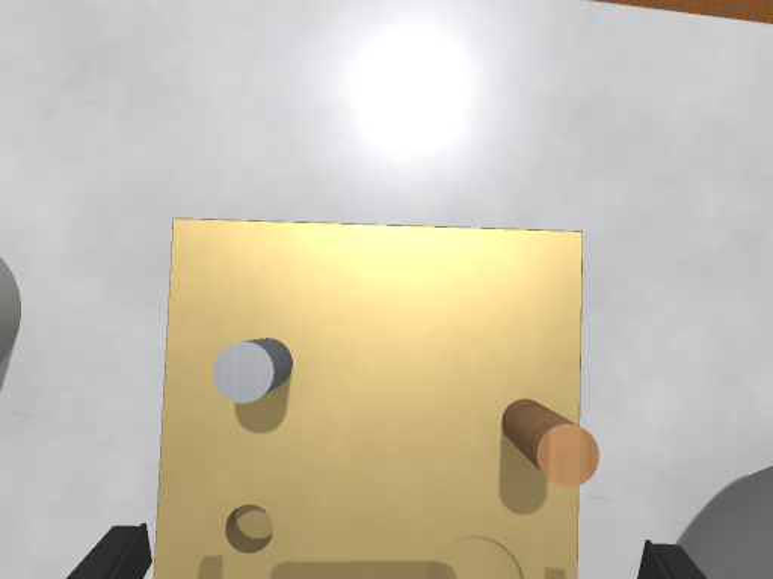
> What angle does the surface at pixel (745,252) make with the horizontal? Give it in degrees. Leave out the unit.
0
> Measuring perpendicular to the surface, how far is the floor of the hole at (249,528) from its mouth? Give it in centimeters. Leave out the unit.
1.3
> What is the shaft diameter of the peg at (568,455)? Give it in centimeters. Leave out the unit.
1.6
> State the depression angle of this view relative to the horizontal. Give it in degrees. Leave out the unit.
87
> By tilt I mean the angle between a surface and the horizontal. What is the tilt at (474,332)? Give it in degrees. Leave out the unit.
0
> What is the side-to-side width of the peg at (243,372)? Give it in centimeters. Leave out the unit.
1.7
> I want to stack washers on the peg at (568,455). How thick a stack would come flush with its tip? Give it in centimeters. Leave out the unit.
4.6
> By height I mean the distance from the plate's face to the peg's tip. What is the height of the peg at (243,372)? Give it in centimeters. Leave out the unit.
3.1
